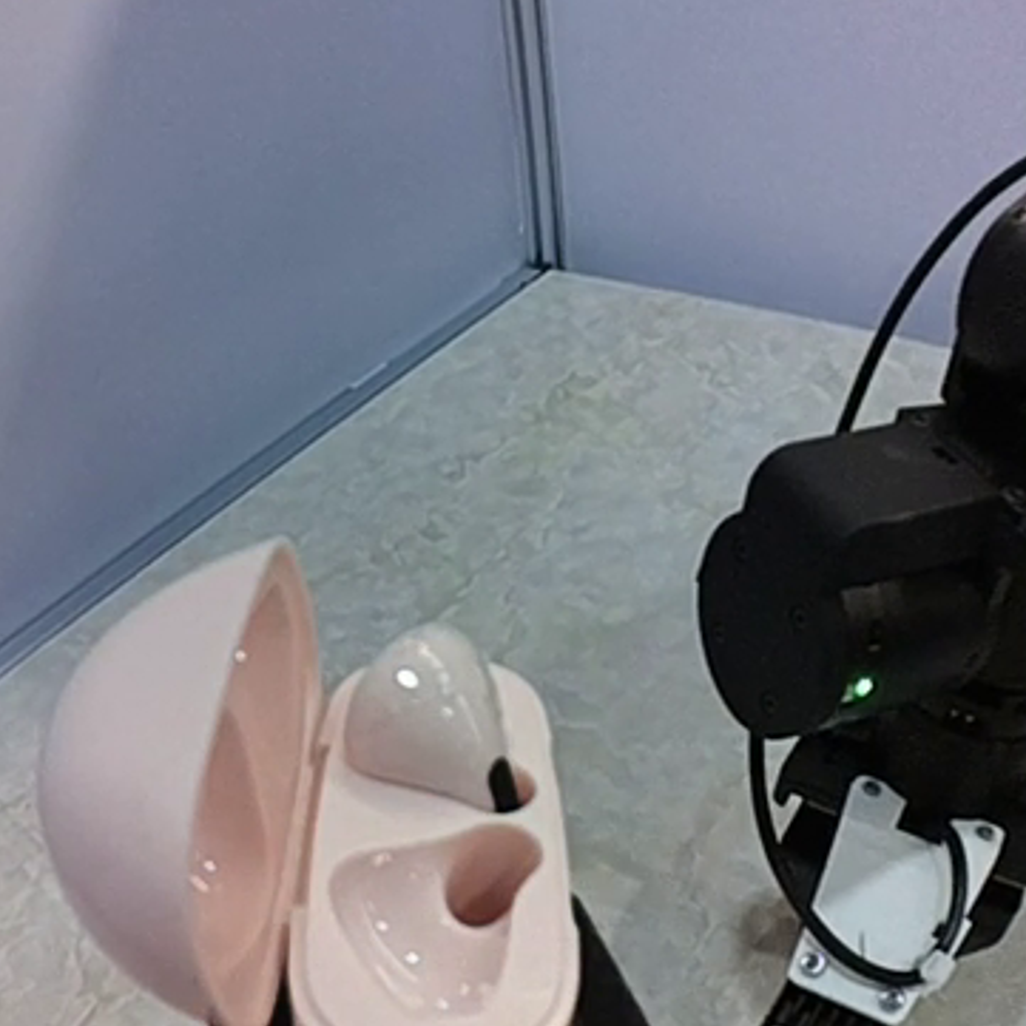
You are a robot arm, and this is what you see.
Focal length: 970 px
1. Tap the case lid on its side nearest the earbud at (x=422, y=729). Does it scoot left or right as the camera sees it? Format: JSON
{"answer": "left"}
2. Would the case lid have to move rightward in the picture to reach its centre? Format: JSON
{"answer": "yes"}
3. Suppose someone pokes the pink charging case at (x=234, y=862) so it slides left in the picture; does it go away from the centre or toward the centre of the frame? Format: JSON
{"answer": "away from the centre"}
